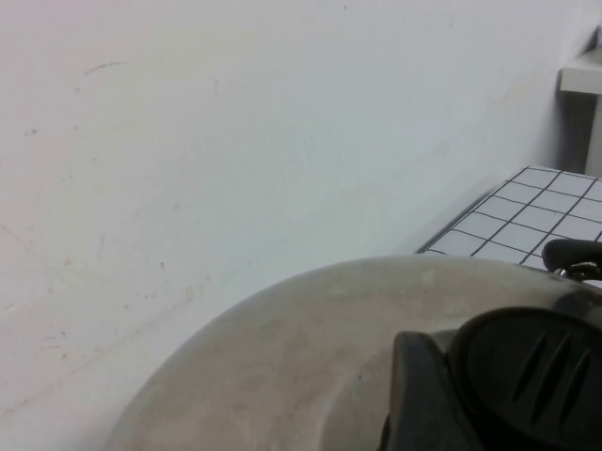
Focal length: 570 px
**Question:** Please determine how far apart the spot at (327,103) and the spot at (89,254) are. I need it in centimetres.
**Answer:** 18.1 cm.

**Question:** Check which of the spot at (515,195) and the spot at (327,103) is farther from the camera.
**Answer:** The spot at (515,195).

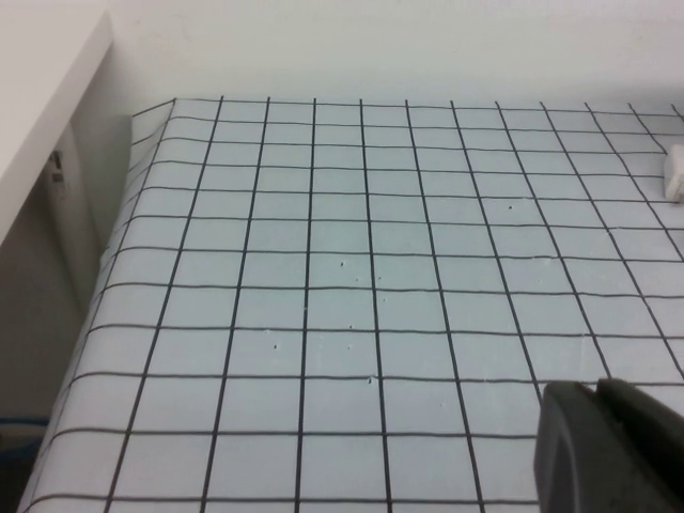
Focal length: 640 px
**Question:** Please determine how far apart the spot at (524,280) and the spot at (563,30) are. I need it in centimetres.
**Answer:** 28.2 cm.

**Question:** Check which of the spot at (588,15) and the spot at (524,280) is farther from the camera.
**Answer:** The spot at (588,15).

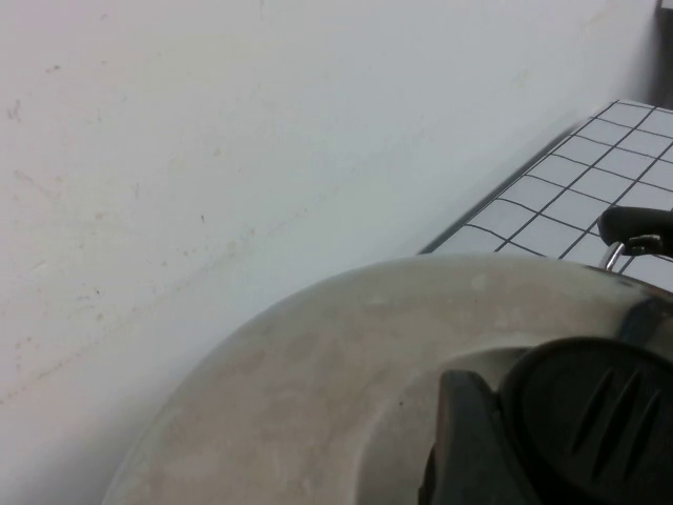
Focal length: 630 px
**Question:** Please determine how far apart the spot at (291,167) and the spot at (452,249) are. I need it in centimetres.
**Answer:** 14.1 cm.

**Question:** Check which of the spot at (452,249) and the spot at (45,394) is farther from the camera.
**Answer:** The spot at (452,249).

